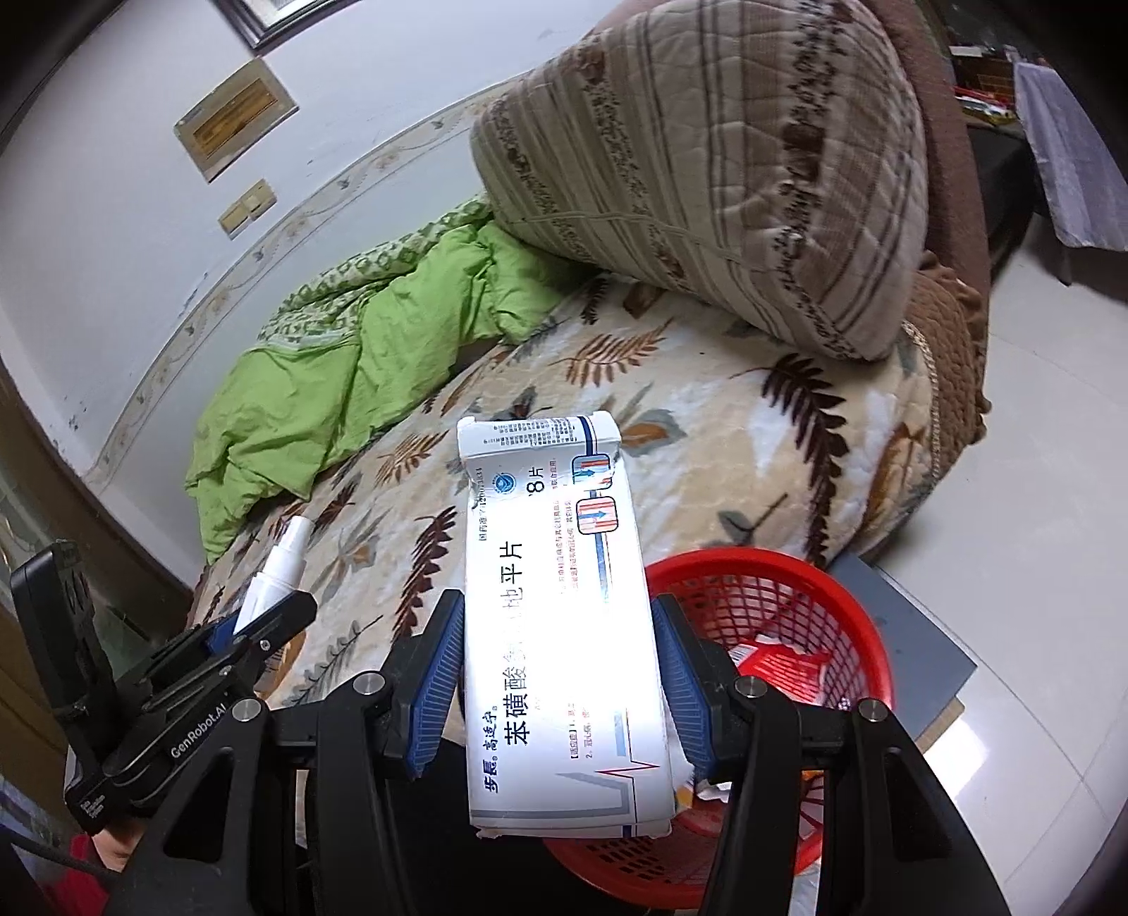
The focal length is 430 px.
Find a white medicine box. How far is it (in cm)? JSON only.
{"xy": [558, 635], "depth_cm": 10.5}
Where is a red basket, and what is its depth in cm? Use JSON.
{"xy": [832, 599], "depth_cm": 18.8}
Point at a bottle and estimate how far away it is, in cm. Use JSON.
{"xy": [279, 571], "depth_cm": 18.5}
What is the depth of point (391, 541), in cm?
48.8
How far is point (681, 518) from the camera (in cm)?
30.3
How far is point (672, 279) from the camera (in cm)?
49.2
